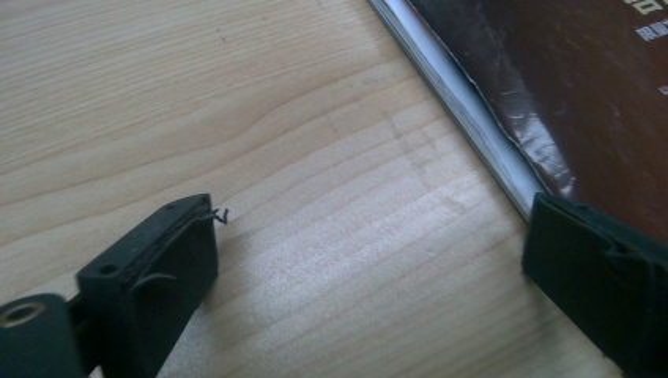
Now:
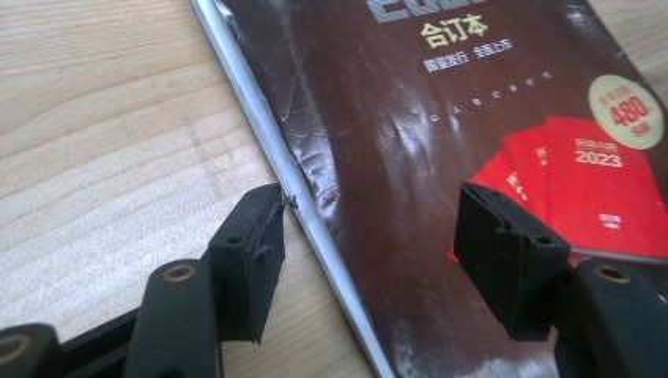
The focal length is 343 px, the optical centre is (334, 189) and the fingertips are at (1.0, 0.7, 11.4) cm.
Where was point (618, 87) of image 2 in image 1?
out of view
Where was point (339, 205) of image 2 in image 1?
[575, 190]
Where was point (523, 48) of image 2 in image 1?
out of view
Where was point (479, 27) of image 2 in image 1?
out of view
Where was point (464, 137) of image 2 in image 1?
out of view
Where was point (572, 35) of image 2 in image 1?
out of view
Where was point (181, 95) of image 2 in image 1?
[377, 91]
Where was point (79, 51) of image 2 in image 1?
[286, 62]
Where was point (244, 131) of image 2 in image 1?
[443, 121]
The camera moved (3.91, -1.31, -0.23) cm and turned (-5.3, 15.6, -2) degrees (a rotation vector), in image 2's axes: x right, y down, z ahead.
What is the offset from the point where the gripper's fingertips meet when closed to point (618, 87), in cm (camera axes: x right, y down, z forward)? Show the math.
In image 1: out of view, so can't triangulate
Estimated depth ≈ 17.9 cm
Right of the camera ≈ 15.0 cm
Down from the camera ≈ -5.4 cm
From the fingertips = (right, down, depth) - fingertips = (15.0, -5.4, 17.9) - (1.0, 0.7, 11.4) = (14.0, -6.1, 6.5) cm
Between the fingers? no
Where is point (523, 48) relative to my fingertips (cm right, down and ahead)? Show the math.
In image 1: out of view, so can't triangulate
Estimated depth ≈ 17.1 cm
Right of the camera = (x - centre x) · depth / focal length = (523 - 334) · 17.1 / 343 = 9.4 cm
Down from the camera = (y - centre y) · depth / focal length = (48 - 189) · 17.1 / 343 = -7.0 cm
From the fingertips = (right, down, depth) - fingertips = (9.4, -7.0, 17.1) - (1.0, 0.7, 11.4) = (8.4, -7.7, 5.7) cm
Between the fingers? no
